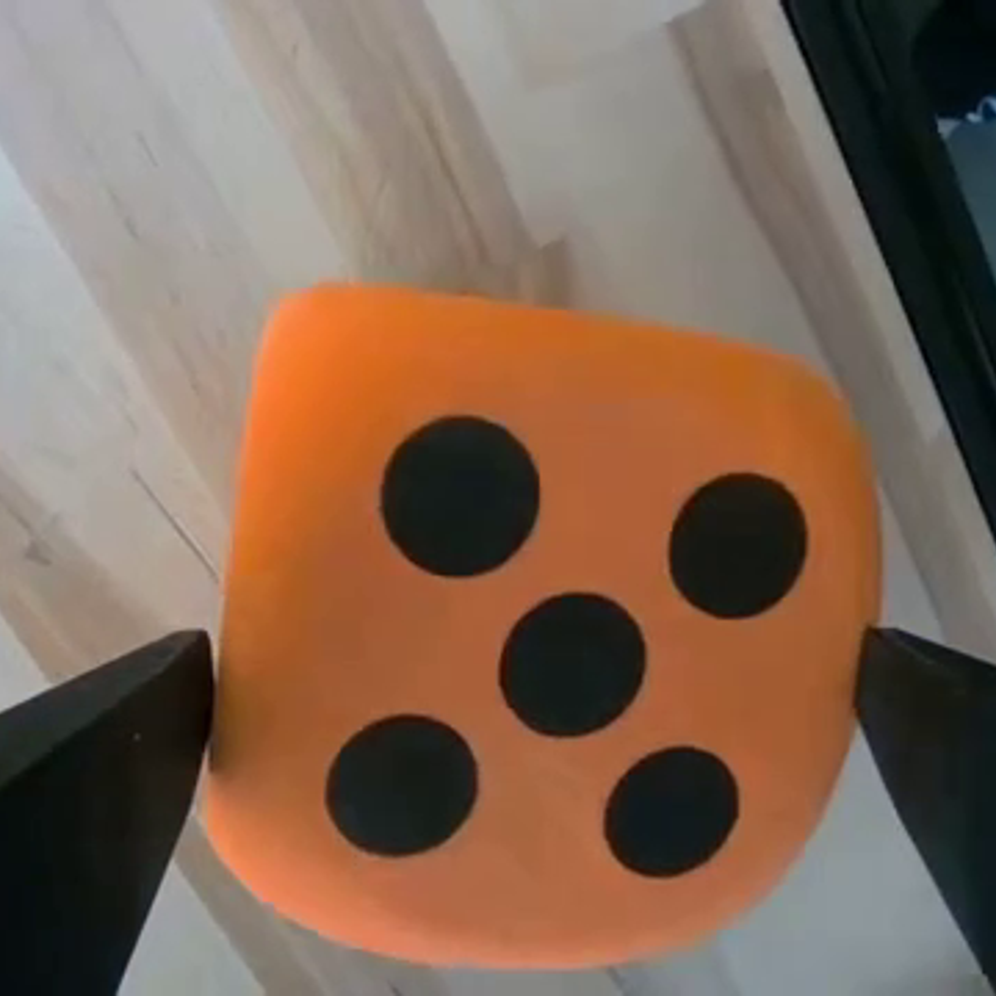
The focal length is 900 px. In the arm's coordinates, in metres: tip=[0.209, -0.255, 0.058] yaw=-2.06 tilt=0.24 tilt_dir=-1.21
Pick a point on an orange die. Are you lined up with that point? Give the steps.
Orange die: at (551, 590)
Spot straight below the gripper: (541, 662)
Error right in the picture ≈ -0.001 m
Error up in the picture ≈ 0.012 m
Picture right, in the arm's axes = (cos(yaw), sin(yaw)) = (cos(-2.06), sin(-2.06)) = (-0.470, -0.883)
Picture up, in the arm's axes = (-sin(yaw), cos(yaw)) = (0.883, -0.470)
Move = error right × picture right + error up × picture up = -0.001 × (-0.470, -0.883) + 0.012 × (0.883, -0.470) = (0.011, -0.005) m
Goal = tip + move = (0.209, -0.255) + (0.011, -0.005) = (0.220, -0.260) m
Distance to move = √(0.011² + (-0.005)²) = 0.012 m
Lined up (within 0.02 m)? 0.012 < 0.02, so yes
